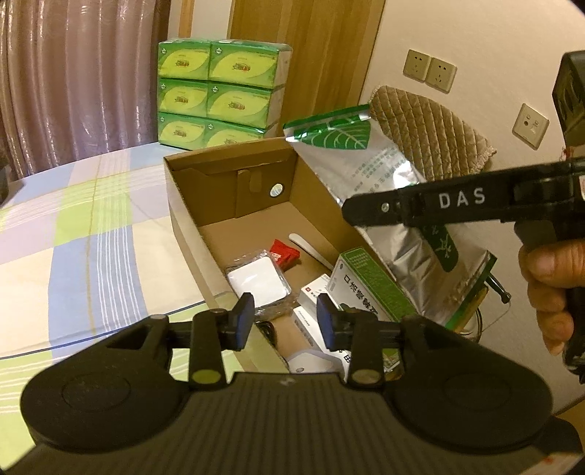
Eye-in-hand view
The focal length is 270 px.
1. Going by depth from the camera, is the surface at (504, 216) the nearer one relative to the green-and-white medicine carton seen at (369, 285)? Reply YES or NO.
YES
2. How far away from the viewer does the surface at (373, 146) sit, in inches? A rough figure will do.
7
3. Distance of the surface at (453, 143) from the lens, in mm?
590
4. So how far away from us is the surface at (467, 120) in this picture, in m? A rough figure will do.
0.58
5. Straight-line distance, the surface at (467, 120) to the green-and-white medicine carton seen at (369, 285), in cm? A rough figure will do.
65
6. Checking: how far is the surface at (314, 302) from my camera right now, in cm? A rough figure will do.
28
